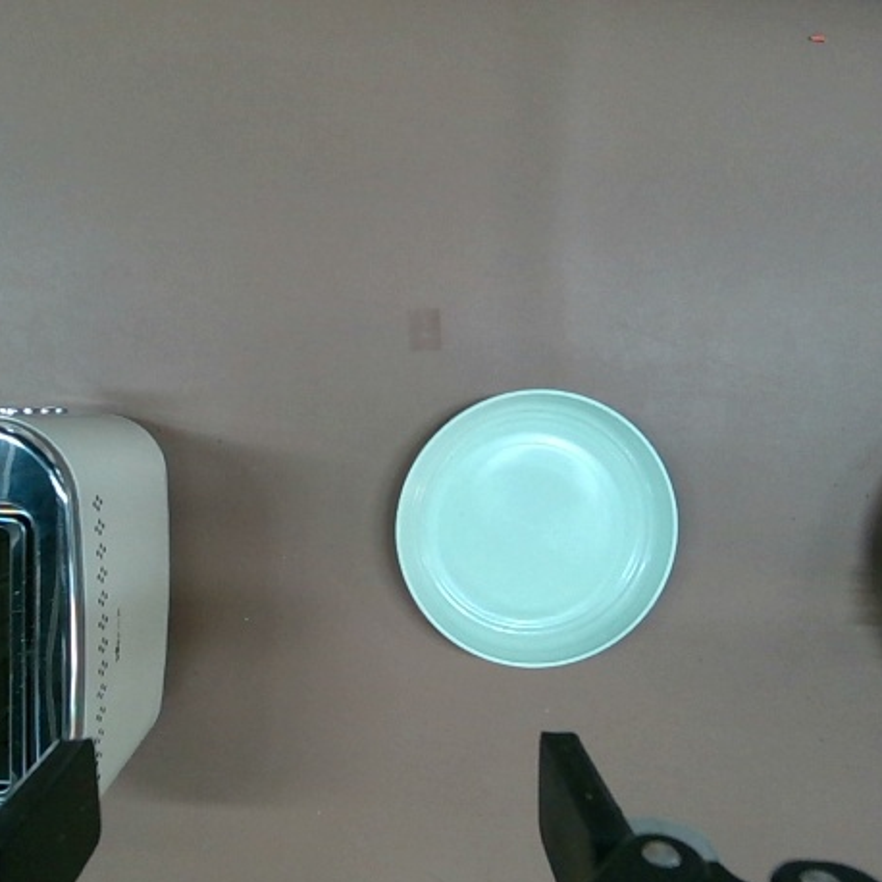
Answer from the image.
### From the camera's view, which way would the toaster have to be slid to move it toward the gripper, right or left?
right

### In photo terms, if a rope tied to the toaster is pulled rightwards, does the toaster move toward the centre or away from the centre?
toward the centre

